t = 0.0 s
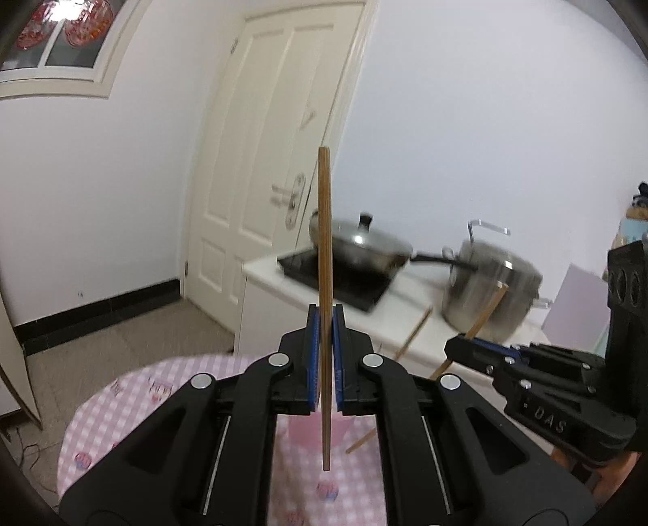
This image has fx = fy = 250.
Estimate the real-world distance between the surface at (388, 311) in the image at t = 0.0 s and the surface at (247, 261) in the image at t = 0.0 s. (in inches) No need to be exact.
35 inches
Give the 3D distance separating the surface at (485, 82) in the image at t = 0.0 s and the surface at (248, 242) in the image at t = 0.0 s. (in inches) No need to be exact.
53 inches
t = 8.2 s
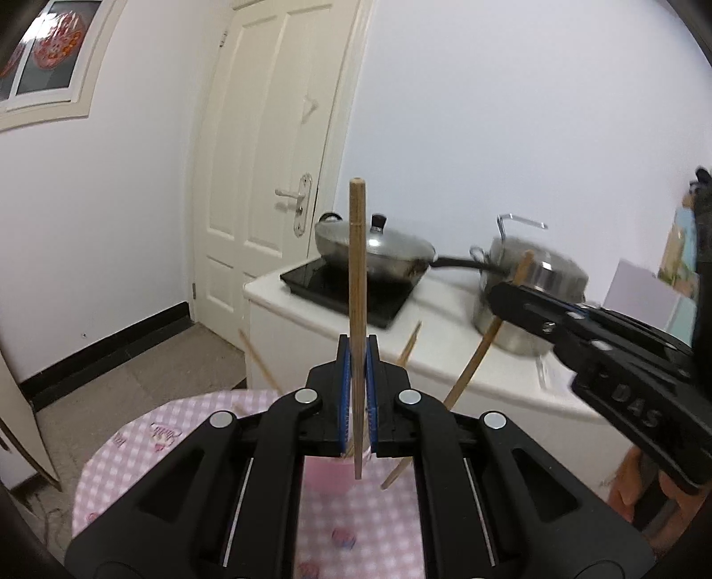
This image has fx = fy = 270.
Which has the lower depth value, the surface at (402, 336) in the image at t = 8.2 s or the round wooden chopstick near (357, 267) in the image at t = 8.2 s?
the round wooden chopstick near (357, 267) in the image at t = 8.2 s
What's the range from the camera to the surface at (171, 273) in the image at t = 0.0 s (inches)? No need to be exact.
61 inches
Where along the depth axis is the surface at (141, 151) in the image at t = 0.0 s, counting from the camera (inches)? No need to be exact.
41 inches
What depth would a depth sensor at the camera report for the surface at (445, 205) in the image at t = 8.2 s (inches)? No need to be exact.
34 inches
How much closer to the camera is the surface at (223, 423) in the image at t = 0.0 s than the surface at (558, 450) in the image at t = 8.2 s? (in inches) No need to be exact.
13 inches
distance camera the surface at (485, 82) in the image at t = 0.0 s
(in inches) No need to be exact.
27 inches
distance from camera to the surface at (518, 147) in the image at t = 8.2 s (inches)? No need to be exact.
28 inches
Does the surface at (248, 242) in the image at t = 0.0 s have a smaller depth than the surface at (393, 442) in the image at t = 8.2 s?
no
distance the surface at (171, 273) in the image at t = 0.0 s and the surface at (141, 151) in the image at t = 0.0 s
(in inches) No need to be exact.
35 inches
